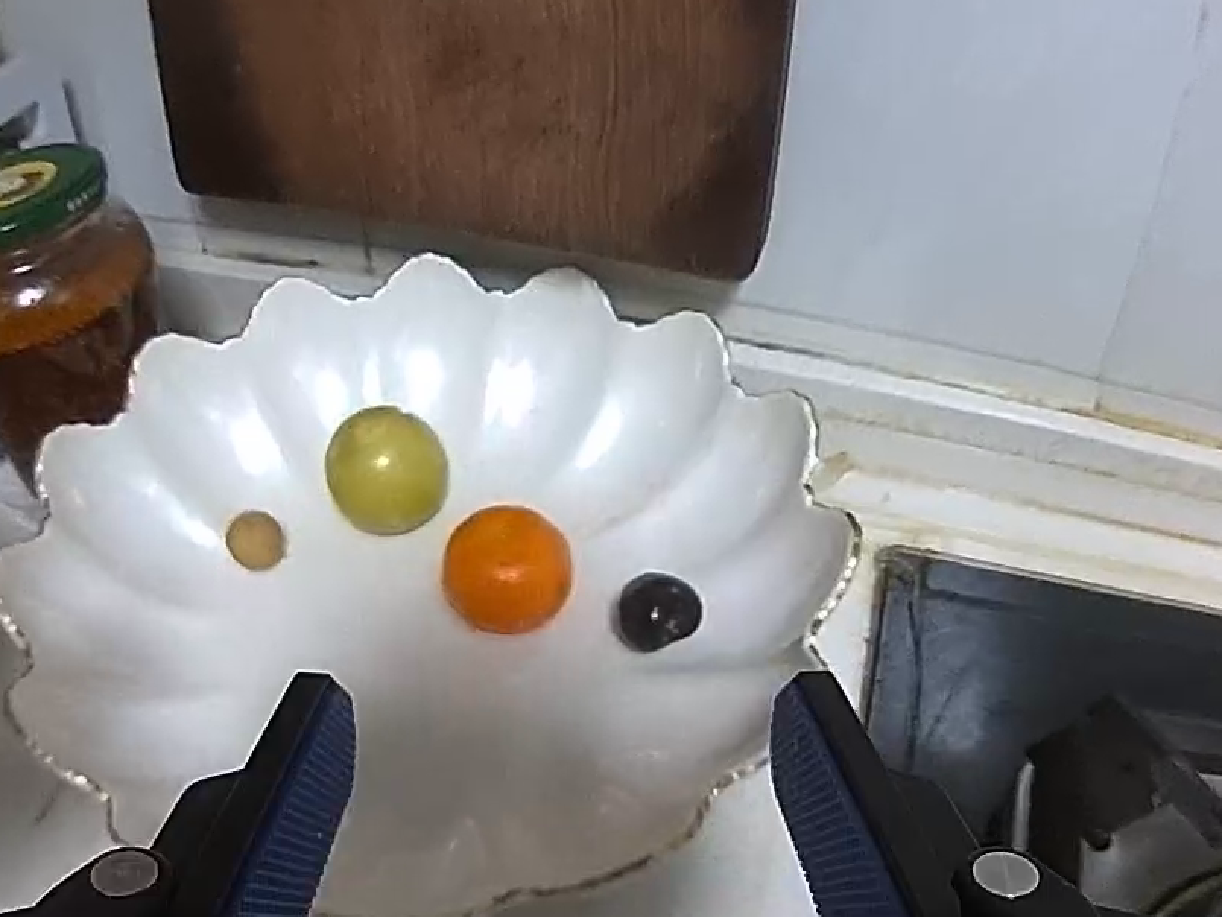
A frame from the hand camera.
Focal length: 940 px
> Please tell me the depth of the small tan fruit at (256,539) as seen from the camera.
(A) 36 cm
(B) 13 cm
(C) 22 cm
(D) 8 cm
A
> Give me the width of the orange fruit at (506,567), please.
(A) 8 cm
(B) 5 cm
B
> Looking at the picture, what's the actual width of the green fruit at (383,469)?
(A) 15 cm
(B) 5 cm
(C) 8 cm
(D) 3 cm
B
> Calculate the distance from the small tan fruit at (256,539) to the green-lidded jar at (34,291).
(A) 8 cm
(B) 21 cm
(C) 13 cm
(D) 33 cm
C
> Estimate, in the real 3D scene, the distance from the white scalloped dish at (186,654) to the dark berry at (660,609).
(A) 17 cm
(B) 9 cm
A
